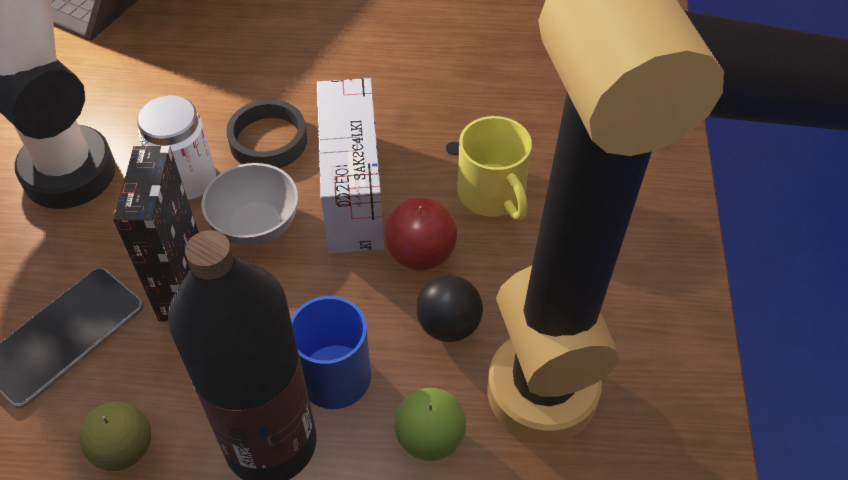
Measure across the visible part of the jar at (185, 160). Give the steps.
Actual size ≈ 11.8 cm
Edges: (155, 99), (202, 194)
Size in the image = √((202 - 155)² + (194 - 99)²) = 106 px
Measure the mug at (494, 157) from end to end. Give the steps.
Actual size ≈ 11.0 cm
Edges: (490, 215), (497, 116)
Size in the image = √((497 - 490)² + (215 - 116)²) = 99 px
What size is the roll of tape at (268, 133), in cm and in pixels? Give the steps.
Actual size ≈ 9.3 cm
Edges: (226, 133), (306, 133)
Size in the image = 306 - 226 = 80 px
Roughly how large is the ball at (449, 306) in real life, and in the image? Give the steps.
Actual size ≈ 6.4 cm
Edges: (449, 275), (449, 341)
Size in the image = 341 - 275 = 66 px
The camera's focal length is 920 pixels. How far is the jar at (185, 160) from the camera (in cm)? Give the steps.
Depth = focal length · actual size / size in the image = 920 · 11.8 / 106 = 102.4 cm
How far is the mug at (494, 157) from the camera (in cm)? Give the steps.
Depth = focal length · actual size / size in the image = 920 · 11.0 / 99 = 102.2 cm
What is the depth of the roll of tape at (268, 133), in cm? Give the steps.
Depth = focal length · actual size / size in the image = 920 · 9.3 / 80 = 107.0 cm
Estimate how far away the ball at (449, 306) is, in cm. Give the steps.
Depth = focal length · actual size / size in the image = 920 · 6.4 / 66 = 89.2 cm
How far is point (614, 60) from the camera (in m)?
0.51
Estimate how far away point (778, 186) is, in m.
1.91
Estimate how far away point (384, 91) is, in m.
1.15
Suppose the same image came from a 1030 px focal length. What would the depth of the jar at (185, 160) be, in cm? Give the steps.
Depth = focal length · actual size / size in the image = 1030 · 11.8 / 106 = 114.7 cm
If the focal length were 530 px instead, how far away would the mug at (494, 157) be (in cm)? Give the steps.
Depth = focal length · actual size / size in the image = 530 · 11.0 / 99 = 58.9 cm
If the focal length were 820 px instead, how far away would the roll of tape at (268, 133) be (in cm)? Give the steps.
Depth = focal length · actual size / size in the image = 820 · 9.3 / 80 = 95.3 cm
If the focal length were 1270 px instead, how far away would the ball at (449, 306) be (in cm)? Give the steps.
Depth = focal length · actual size / size in the image = 1270 · 6.4 / 66 = 123.2 cm
